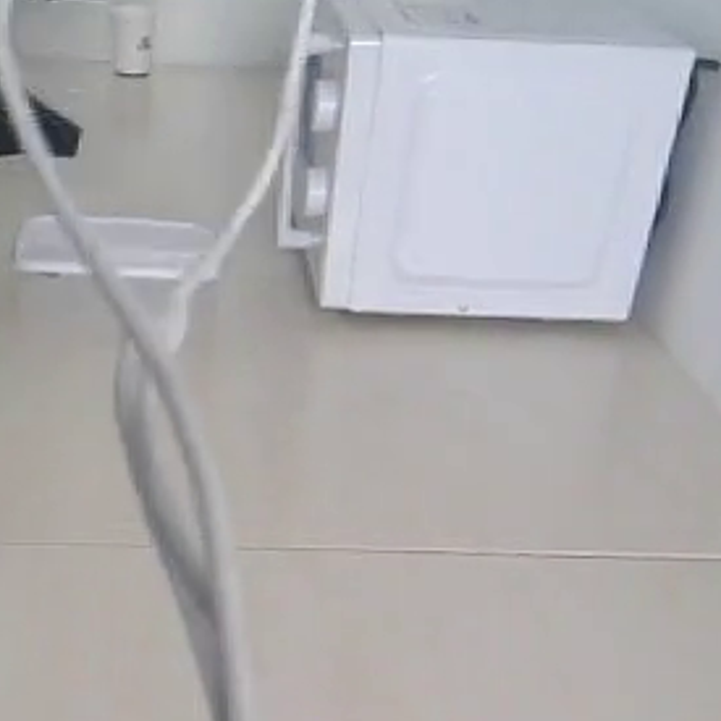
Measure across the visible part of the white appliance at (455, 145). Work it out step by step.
True span: about 33.9 cm
Edges: (300, 131), (668, 165)
Span in the image = sqrt((668 - 300)^2 + (165 - 131)^2) = 370 px
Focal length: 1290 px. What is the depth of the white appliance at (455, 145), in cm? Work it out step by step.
Distance from the camera = focal length * true span / span in the image = 1290 * 33.9 / 370 = 118.2 cm
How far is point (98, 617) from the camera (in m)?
0.814
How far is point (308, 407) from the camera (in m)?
1.088
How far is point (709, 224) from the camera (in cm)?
117.1
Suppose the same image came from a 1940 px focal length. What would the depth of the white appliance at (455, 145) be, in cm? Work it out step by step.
Distance from the camera = focal length * true span / span in the image = 1940 * 33.9 / 370 = 177.7 cm
